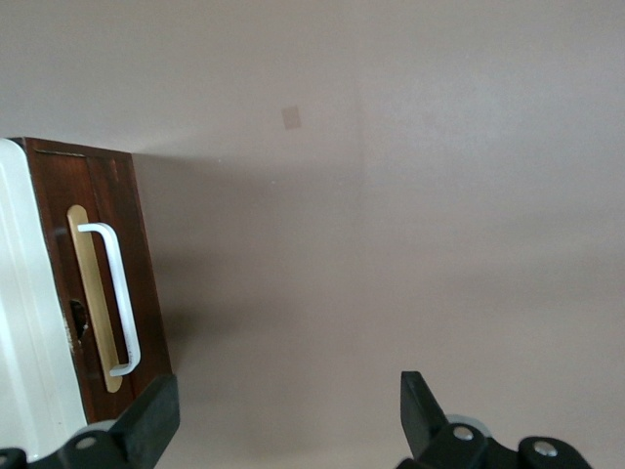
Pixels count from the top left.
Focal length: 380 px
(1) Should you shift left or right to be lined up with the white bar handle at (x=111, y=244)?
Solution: left
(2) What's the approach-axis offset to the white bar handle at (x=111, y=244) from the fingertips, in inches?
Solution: 9.4 in
